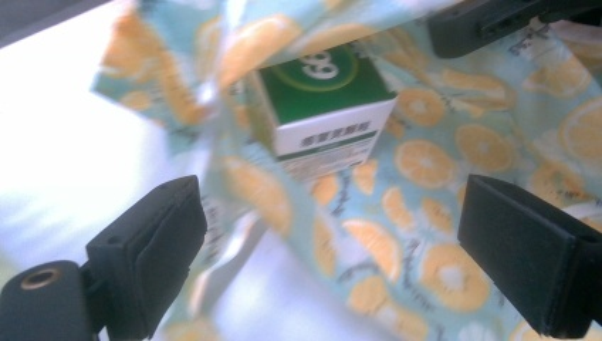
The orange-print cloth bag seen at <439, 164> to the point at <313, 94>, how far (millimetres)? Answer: 136 millimetres
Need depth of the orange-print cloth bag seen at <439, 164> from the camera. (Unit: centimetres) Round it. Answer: 25 centimetres
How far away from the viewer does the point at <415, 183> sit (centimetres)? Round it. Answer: 24 centimetres
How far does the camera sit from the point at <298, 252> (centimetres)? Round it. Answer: 16 centimetres
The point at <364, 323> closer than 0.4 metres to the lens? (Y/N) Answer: Y
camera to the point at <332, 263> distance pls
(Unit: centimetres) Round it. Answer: 17 centimetres
